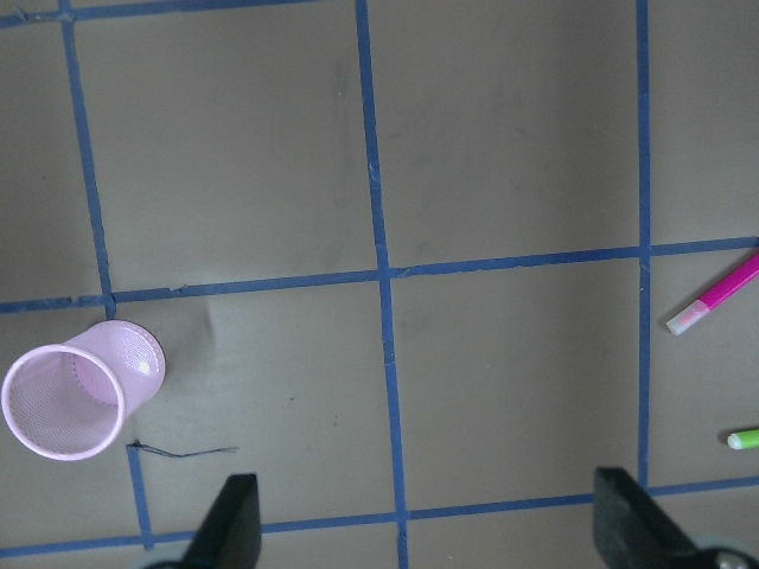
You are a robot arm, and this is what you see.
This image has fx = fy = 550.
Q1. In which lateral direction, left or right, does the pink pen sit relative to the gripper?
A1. right

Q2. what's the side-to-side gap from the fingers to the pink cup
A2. left 0.287 m

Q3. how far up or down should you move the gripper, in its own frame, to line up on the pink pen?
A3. up 0.009 m

